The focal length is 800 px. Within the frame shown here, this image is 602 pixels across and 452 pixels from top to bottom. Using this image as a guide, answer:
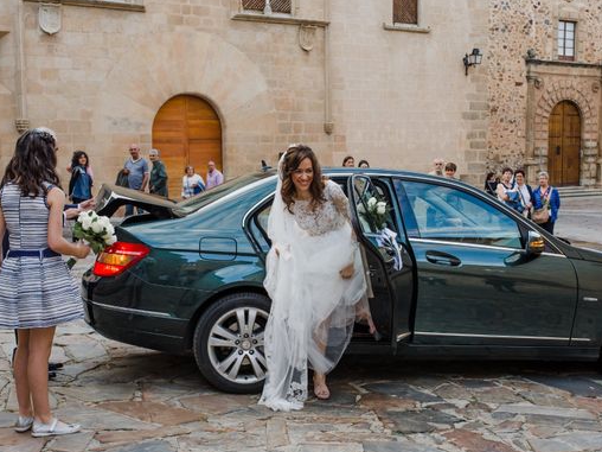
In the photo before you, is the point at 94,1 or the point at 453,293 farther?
the point at 94,1

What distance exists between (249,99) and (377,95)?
11.5ft

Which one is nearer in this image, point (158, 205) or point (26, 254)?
point (26, 254)

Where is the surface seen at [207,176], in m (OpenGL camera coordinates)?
(-1.97, 1.06, -17.10)

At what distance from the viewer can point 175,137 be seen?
61.1 feet

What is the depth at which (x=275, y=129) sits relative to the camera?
19436 millimetres

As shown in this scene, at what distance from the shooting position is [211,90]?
18.6m

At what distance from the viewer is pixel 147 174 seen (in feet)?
51.1

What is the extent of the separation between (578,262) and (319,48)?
14.4m

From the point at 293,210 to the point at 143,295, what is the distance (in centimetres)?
119

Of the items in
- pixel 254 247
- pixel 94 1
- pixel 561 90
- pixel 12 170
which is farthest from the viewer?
pixel 561 90

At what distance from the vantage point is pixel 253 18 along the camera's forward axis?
1879 centimetres

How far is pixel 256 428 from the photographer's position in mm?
5015

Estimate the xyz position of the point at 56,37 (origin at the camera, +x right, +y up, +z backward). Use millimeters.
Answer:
(-5060, 3900, -16756)

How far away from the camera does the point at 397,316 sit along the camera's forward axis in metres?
5.76

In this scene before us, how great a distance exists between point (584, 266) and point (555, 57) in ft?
88.0

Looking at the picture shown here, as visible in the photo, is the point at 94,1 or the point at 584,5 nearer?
the point at 94,1

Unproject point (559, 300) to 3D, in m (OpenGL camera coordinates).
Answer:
(1.97, -0.57, -6.01)

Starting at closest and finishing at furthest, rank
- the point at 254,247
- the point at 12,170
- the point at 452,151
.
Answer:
the point at 12,170 → the point at 254,247 → the point at 452,151

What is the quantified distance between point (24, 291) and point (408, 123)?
17.1 meters

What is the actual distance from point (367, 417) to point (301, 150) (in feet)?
6.04

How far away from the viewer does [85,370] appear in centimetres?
640

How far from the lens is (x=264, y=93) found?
19177 millimetres
